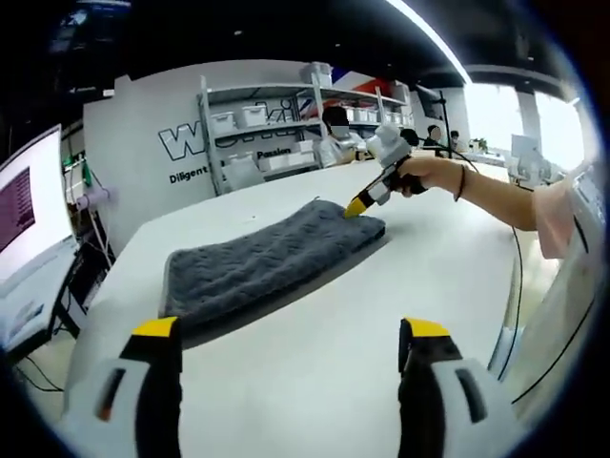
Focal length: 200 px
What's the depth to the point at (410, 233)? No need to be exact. Approximately 13 inches
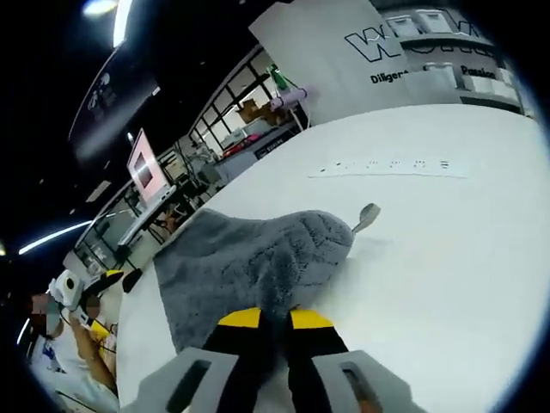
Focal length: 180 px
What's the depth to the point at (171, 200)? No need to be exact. Approximately 21 inches
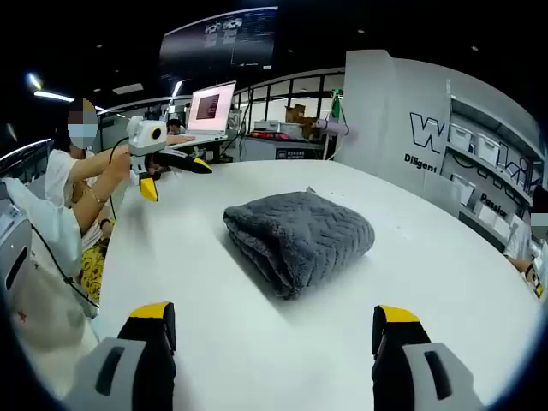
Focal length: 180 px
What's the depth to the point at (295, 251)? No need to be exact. Approximately 7 inches
